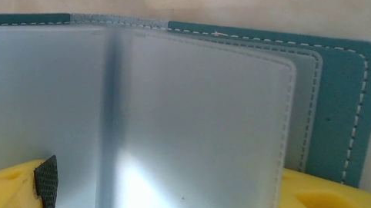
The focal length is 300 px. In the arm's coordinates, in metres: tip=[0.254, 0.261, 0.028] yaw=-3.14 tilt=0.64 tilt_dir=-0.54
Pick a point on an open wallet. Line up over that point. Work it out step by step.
Open wallet: pixel (351, 96)
Going straight down, the gripper lands at: (145, 174)
Error right in the image ≈ 0.052 m
Error up in the image ≈ 0.028 m
Image right, in the arm's axes = (cos(yaw), sin(yaw)) = (cos(-3.14), sin(-3.14)) = (-1.000, -0.002)
Image up, in the arm's axes = (-sin(yaw), cos(yaw)) = (0.002, -1.000)
Move = error right × image right + error up × image up = 0.052 × (-1.000, -0.002) + 0.028 × (0.002, -1.000) = (-0.052, -0.028) m
Goal = tip + move = (0.254, 0.261) + (-0.052, -0.028) = (0.202, 0.233) m
Length of the move = √((-0.052)² + (-0.028)²) = 0.059 m
Lined up before moving (within 0.02 m)? 0.059 ≥ 0.02, so no
